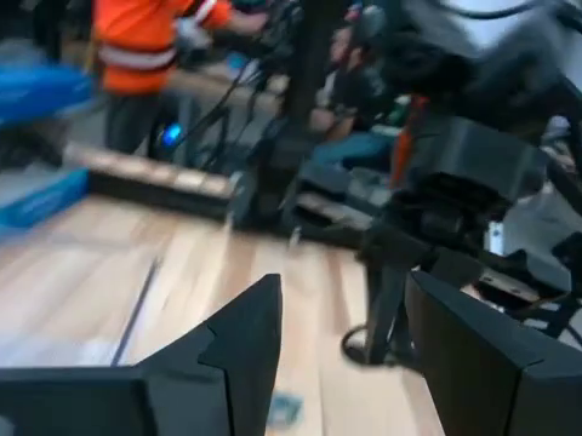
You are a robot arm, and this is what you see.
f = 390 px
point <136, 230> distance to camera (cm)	57
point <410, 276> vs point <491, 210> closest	point <410, 276>
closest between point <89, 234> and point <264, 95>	point <89, 234>
